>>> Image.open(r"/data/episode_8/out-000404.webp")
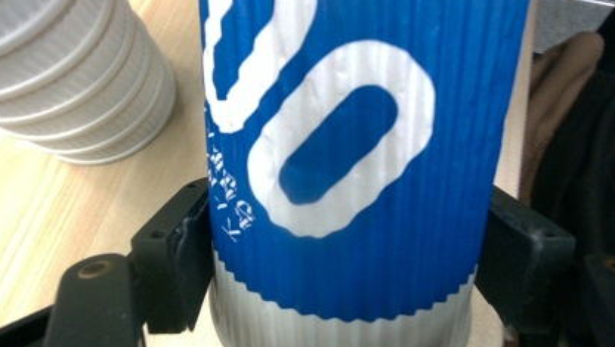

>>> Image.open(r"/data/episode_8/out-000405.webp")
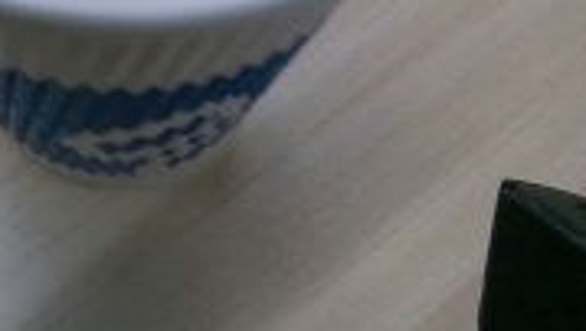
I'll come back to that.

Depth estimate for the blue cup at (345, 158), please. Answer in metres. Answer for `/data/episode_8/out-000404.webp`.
0.047
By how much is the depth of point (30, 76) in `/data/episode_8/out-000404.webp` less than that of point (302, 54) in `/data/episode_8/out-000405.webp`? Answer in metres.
0.068
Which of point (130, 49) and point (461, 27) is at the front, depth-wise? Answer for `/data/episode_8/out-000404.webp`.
point (461, 27)
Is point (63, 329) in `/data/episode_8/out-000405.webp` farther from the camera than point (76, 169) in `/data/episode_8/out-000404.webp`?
no
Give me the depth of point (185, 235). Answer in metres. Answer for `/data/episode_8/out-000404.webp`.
0.068
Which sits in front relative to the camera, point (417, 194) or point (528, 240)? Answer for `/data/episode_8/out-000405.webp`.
point (528, 240)
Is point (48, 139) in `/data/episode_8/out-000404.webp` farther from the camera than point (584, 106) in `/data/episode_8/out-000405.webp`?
no
